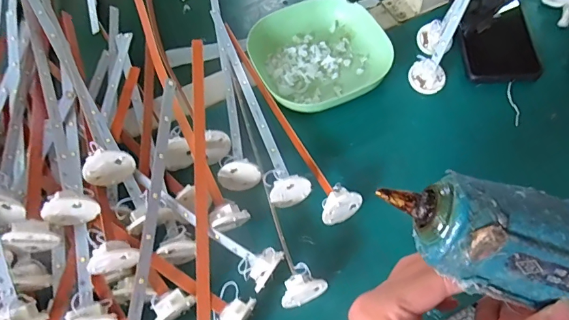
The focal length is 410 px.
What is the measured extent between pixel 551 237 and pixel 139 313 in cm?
27.9

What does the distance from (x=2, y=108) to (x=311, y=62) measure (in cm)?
30.6

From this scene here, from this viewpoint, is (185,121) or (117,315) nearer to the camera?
(117,315)

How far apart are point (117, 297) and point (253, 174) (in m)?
0.15

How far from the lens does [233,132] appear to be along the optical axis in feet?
1.41

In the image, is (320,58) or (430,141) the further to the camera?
(320,58)

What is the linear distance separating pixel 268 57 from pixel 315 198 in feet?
0.61

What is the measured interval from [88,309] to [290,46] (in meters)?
0.34

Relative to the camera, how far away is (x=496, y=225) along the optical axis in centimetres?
15.5

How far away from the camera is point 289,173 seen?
1.289 feet

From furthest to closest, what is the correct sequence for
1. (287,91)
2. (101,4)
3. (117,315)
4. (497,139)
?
(101,4)
(287,91)
(497,139)
(117,315)

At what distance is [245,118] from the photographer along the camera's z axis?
1.438 feet

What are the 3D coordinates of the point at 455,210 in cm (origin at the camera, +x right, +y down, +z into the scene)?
(6.8, 2.0, 15.9)

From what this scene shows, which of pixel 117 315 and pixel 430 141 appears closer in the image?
pixel 117 315

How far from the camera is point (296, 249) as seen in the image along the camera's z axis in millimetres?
366

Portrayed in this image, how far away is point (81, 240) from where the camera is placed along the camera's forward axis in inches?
13.55

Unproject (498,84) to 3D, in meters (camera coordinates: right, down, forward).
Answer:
(0.227, -0.080, 0.432)

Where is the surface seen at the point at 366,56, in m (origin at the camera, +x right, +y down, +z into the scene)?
(0.094, -0.116, 0.473)

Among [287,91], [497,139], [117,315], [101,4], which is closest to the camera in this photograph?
[117,315]

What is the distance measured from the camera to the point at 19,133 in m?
0.39

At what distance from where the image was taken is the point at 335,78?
0.46m

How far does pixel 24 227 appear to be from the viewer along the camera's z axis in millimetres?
321

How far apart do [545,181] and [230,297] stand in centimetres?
31.9
